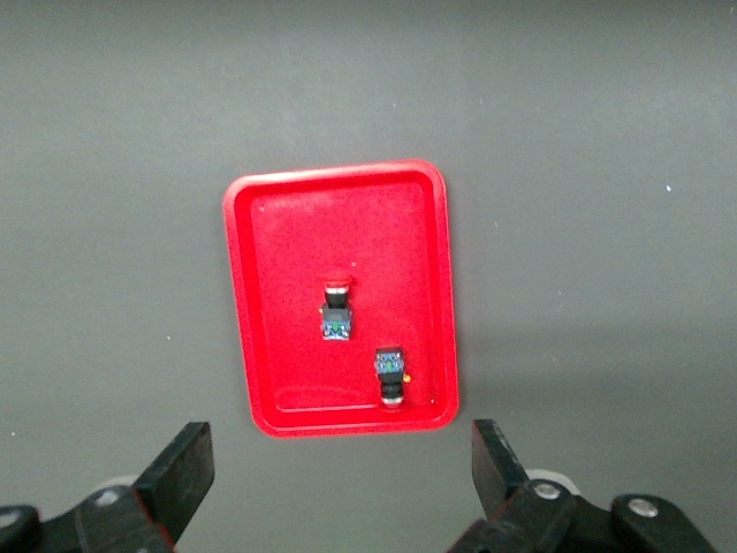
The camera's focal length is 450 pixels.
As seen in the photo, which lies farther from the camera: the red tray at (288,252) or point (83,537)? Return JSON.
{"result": "red tray at (288,252)"}
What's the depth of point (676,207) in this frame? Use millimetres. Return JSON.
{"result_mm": 528}
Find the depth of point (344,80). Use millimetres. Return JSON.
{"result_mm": 529}
